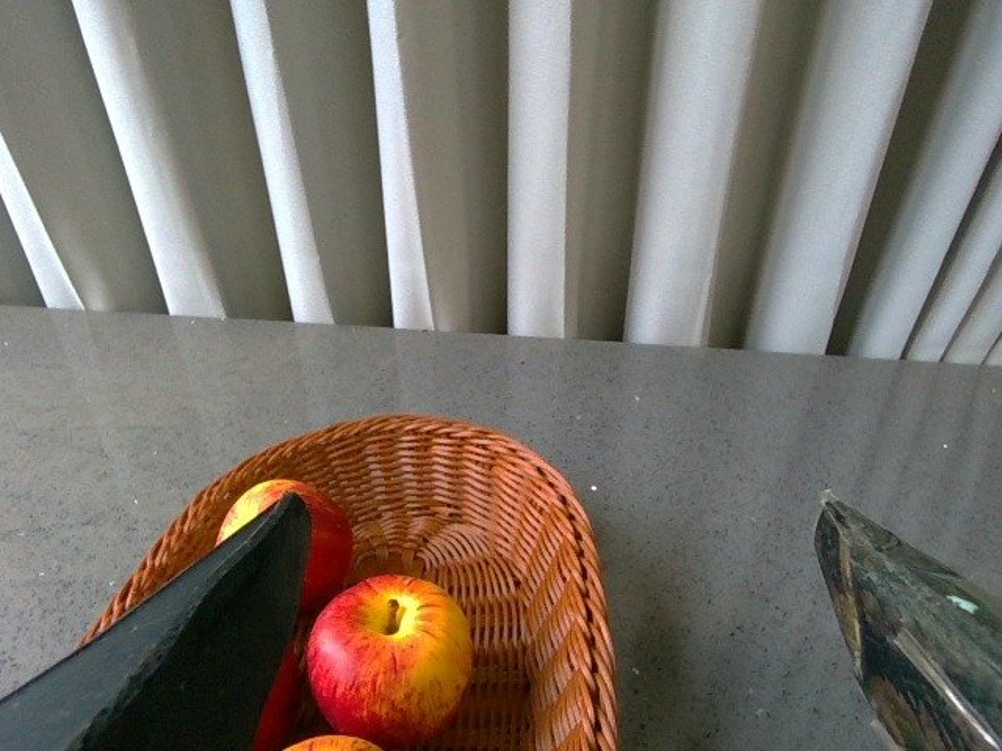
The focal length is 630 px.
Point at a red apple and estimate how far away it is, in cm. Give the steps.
Pixel: (387, 648)
Edges: (310, 632), (465, 684)
Span in pixels = sqrt((465 - 310)^2 + (684 - 632)^2) = 163 px
True span ≈ 7.1 cm
Depth = focal length * true span / span in pixels = 630 * 7.1 / 163 = 27.4 cm
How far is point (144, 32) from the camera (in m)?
0.555
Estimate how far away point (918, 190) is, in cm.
57.1
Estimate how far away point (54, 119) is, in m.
0.624
